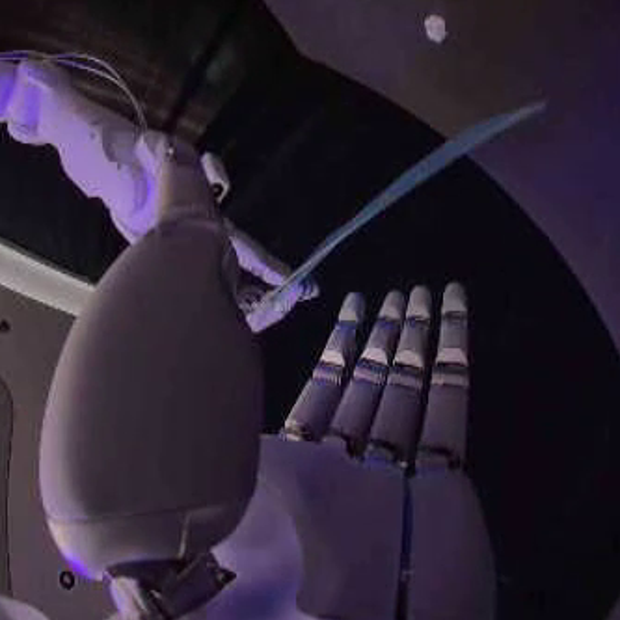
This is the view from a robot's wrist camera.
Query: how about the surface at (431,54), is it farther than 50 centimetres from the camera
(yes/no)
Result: No
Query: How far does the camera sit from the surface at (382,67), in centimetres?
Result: 32.7 centimetres
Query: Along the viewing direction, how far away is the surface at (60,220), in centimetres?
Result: 93.0 centimetres
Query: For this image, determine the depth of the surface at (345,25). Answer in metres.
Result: 0.306 metres
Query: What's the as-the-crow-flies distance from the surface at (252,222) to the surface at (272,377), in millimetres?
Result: 484 millimetres
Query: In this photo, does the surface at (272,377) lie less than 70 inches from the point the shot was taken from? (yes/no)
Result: Yes
